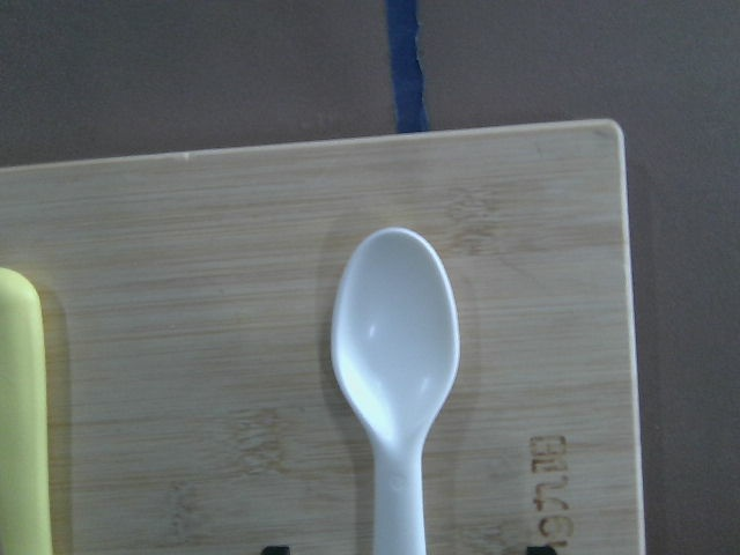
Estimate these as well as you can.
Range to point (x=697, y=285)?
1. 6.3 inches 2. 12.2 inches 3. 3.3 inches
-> 1.
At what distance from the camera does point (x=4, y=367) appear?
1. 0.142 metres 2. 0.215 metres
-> 1.
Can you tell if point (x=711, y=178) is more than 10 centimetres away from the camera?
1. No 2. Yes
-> 2.
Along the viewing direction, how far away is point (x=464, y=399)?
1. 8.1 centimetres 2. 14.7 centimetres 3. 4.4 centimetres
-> 2.
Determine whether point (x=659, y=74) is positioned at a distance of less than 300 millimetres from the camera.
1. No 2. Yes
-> 2.
